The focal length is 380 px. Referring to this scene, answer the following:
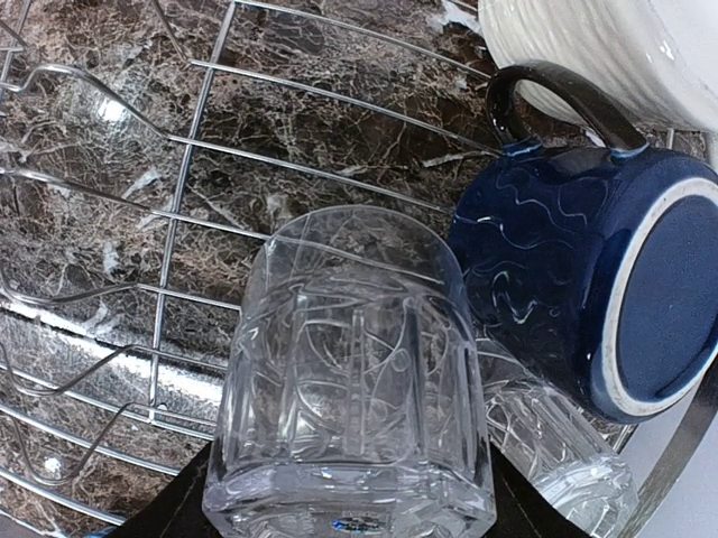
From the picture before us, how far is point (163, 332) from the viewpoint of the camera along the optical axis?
0.177 metres

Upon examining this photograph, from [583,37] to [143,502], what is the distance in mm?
326

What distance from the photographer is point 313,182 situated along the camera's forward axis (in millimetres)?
169

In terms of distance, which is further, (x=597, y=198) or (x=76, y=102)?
(x=76, y=102)

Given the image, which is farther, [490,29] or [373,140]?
[373,140]

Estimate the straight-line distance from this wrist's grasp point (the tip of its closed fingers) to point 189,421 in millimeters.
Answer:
136

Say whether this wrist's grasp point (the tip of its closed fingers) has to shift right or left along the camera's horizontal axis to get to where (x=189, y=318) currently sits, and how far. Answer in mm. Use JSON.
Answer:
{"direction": "left", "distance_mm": 79}

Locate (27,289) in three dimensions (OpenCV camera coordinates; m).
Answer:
(-0.178, 0.011, 0.162)

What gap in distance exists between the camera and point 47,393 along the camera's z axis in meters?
0.176

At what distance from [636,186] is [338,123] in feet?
0.413

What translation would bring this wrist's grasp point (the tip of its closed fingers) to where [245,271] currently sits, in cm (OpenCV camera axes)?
(-4.8, -5.1, 8.1)

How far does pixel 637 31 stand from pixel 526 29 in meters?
0.046

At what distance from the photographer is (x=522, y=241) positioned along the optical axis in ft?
0.341

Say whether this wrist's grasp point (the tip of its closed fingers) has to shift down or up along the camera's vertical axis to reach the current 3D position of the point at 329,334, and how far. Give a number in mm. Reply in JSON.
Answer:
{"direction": "up", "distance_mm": 38}

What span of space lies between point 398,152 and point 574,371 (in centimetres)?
12.3

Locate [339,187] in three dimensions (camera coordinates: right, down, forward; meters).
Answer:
(-0.004, -0.037, 0.171)

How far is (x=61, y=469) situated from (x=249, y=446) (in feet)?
0.797

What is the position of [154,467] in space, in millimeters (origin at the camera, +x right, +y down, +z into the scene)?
(-121, 123, 196)

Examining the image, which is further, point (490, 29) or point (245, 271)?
point (245, 271)

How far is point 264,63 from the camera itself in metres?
0.153

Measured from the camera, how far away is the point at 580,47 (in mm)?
83

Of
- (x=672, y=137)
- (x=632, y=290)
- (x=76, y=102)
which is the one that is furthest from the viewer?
(x=672, y=137)

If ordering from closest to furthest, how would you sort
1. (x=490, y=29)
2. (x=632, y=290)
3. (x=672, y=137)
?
(x=632, y=290) → (x=490, y=29) → (x=672, y=137)

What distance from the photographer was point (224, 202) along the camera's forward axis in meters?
0.166

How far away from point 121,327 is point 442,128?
0.188 meters

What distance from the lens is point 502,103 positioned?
0.132 metres

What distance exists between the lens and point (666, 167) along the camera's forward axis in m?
0.071
